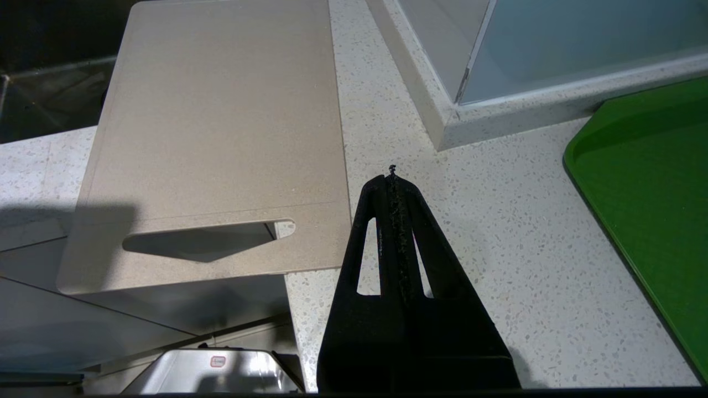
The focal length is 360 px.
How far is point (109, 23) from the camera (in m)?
0.652
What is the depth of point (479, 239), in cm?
30.7
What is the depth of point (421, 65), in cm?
36.4
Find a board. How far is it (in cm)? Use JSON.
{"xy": [221, 127], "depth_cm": 37.7}
